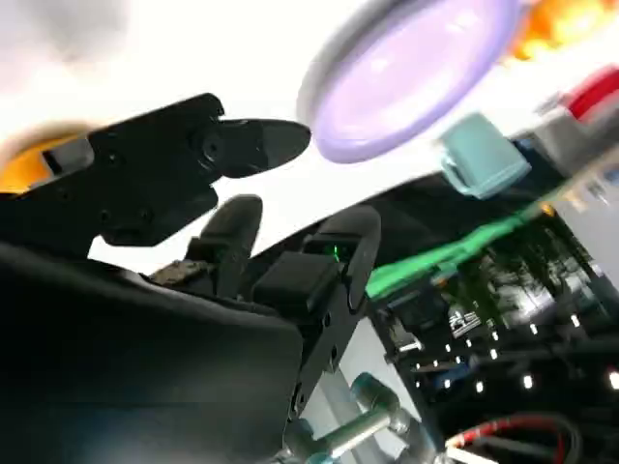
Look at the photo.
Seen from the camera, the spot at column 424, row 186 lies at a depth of 102 centimetres.
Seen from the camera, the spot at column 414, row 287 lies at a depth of 148 centimetres.
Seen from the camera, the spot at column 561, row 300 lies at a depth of 399 centimetres.
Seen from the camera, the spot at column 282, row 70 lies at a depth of 26 centimetres.
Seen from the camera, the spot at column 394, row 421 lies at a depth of 142 centimetres.
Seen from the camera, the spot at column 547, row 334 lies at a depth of 411 centimetres.
